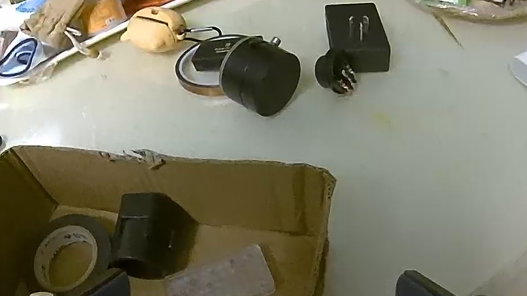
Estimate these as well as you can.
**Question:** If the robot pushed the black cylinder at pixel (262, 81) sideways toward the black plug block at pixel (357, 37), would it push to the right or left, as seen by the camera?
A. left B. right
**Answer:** B

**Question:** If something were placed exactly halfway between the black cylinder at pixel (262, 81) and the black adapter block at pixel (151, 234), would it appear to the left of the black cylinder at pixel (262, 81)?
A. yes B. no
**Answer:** A

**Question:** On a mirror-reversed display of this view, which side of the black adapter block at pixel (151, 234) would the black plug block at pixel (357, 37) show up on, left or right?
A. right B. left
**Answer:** B

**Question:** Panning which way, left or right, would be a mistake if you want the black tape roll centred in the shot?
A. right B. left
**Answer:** A

